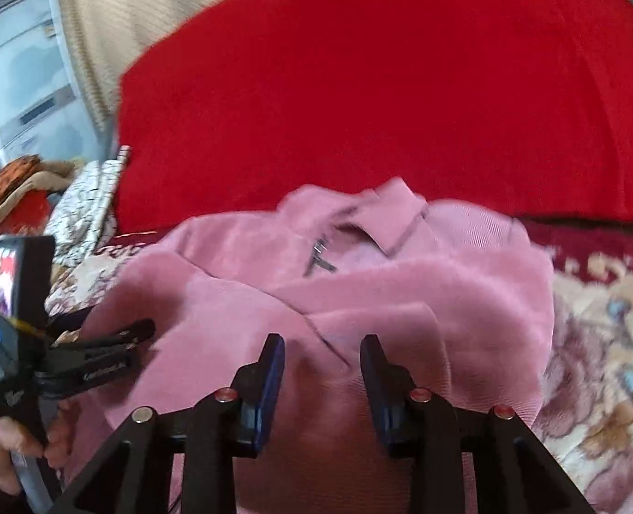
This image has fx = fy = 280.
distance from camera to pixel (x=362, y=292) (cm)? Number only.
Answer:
17.8
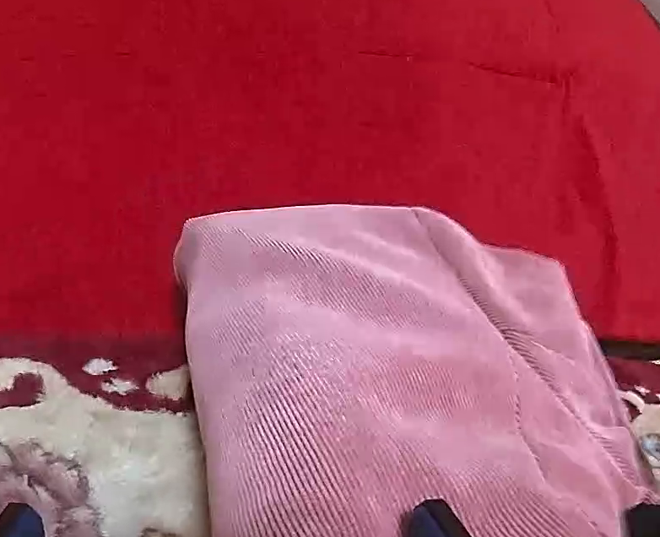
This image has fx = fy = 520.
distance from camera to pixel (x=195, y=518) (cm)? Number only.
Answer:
19.1
